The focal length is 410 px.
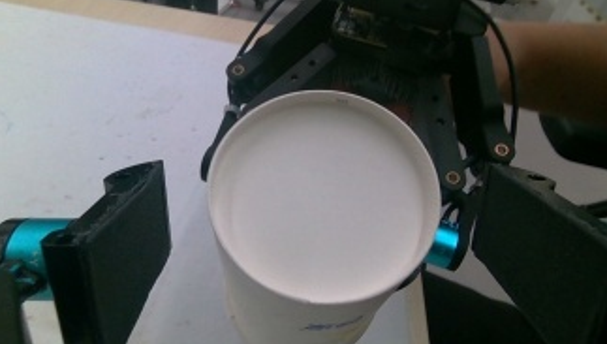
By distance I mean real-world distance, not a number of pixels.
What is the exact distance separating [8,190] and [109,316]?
247mm

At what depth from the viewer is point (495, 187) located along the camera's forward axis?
98 mm

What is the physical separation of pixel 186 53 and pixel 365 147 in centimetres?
36.9

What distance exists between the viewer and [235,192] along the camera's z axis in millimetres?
107

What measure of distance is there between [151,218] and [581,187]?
140.8 cm

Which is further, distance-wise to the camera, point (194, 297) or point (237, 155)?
point (194, 297)

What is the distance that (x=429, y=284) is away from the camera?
1.248 feet

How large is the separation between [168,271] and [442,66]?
181 mm

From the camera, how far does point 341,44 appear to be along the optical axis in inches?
6.76

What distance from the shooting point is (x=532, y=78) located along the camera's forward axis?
0.280 m

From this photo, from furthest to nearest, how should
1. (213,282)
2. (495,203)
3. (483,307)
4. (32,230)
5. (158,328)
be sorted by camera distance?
(483,307), (213,282), (158,328), (495,203), (32,230)

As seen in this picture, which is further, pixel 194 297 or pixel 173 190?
pixel 173 190

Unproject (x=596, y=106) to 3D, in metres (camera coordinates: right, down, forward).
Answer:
(0.203, -0.046, 0.291)

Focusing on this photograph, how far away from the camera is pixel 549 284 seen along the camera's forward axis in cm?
8.1

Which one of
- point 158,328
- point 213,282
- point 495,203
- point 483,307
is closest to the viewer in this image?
point 495,203

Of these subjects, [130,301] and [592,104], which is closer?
[130,301]

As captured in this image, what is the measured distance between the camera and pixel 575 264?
7.5cm

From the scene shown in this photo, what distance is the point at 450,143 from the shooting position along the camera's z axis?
0.157m

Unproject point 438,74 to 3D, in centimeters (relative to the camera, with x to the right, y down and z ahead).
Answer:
(5.5, -4.0, 16.9)

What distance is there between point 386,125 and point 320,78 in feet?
0.203

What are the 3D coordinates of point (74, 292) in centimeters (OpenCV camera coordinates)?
(-3.8, 2.0, 6.5)

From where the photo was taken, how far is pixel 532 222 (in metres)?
0.086

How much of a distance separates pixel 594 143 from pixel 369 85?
0.250 meters
